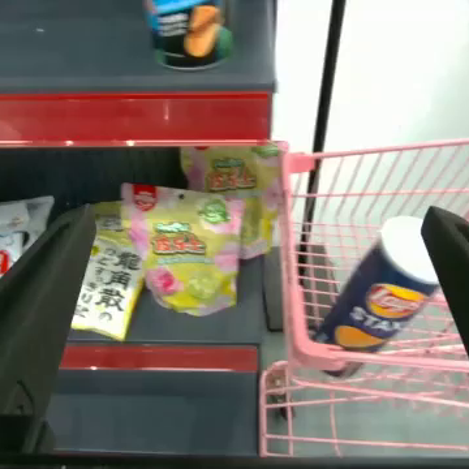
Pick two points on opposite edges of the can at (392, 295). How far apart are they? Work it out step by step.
Real size ~ 6.2 cm
Edges: (355, 271), (416, 311)
Apparent size = sqrt((416 - 355)**2 + (311 - 271)**2) = 73 px
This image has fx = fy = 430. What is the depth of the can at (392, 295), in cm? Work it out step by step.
Distance from the camera = focal length * real size / apparent size = 430 * 6.2 / 73 = 36.5 cm
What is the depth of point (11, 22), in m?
0.420
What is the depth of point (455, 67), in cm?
228.9
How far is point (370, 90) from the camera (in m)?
2.167
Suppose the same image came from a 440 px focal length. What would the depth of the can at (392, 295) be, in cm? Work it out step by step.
Distance from the camera = focal length * real size / apparent size = 440 * 6.2 / 73 = 37.4 cm
